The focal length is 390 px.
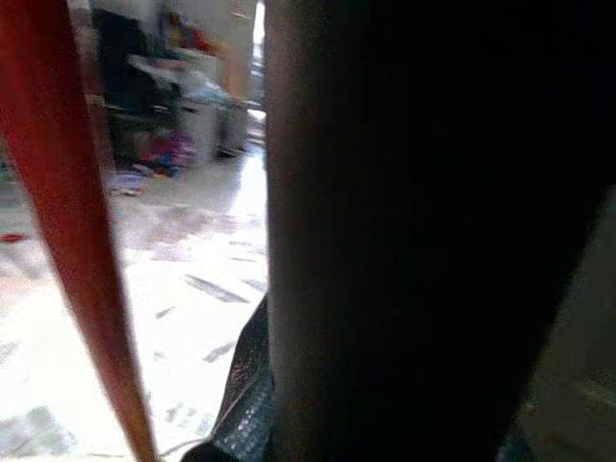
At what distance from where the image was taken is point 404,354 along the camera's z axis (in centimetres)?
6.2

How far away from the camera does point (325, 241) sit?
0.060 metres

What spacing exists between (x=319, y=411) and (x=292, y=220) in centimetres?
3.4

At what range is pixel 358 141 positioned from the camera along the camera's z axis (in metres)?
0.054

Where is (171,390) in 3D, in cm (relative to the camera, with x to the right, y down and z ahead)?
(-36.9, 44.4, 103.7)

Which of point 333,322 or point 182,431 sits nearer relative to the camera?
point 333,322

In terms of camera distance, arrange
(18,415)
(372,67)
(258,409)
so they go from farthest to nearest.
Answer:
(18,415), (258,409), (372,67)

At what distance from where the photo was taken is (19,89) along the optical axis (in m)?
0.066

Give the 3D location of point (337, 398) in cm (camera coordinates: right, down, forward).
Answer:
(0.5, 3.0, 6.6)

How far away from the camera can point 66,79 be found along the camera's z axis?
0.222 ft

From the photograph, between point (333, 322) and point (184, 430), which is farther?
point (184, 430)

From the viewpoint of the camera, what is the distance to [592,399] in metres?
0.425

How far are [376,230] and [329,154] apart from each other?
0.042ft

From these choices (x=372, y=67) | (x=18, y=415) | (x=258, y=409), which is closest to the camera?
(x=372, y=67)

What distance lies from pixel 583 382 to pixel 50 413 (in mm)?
1073

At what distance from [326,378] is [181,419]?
1060 millimetres

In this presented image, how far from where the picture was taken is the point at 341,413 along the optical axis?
2.63 inches

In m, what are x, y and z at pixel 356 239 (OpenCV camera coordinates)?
(0.007, 0.002, 0.057)

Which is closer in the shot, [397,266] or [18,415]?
[397,266]

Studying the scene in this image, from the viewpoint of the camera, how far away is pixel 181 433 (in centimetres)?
92.9

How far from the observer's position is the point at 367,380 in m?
0.064

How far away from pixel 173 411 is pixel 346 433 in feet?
3.519

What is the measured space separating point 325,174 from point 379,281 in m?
0.018
